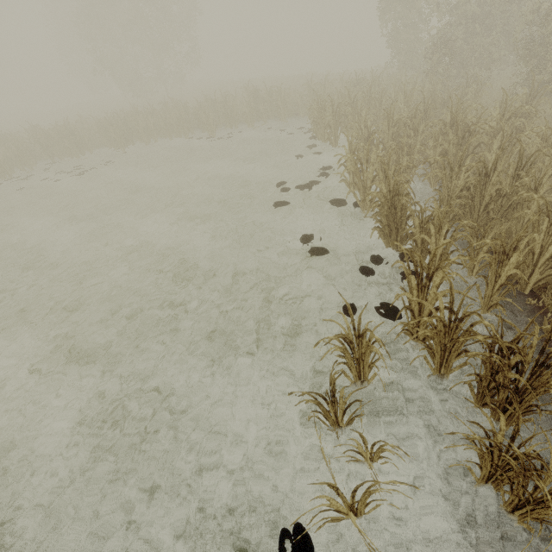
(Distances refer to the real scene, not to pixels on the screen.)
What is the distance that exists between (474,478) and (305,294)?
3.84 metres

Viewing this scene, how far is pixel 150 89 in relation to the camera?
27781 millimetres

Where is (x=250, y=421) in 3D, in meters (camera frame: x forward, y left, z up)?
(4.22, 0.39, -2.22)

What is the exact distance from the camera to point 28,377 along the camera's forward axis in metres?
5.52

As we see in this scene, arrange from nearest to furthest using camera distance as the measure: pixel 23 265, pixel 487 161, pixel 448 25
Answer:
pixel 487 161 < pixel 23 265 < pixel 448 25

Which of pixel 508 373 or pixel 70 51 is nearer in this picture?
pixel 508 373

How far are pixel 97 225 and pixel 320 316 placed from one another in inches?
366

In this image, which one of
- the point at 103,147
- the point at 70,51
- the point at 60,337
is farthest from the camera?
the point at 70,51

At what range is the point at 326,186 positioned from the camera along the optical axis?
9703mm

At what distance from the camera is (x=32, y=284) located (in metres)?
7.96

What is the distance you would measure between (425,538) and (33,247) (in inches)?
499

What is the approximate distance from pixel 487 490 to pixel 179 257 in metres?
7.59

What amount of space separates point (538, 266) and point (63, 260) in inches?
458

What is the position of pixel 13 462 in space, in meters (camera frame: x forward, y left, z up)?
(4.32, 4.11, -2.92)

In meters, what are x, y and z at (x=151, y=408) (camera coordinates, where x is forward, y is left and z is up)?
(4.64, 2.10, -2.23)

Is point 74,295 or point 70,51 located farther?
point 70,51

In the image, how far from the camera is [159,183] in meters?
12.5

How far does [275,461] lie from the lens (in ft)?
12.3

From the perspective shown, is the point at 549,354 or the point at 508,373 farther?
the point at 508,373

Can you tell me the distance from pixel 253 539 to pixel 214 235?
6.98 m

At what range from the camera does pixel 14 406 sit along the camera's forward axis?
16.6 ft

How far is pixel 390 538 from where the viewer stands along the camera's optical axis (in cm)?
294

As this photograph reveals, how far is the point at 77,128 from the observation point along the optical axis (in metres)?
18.0
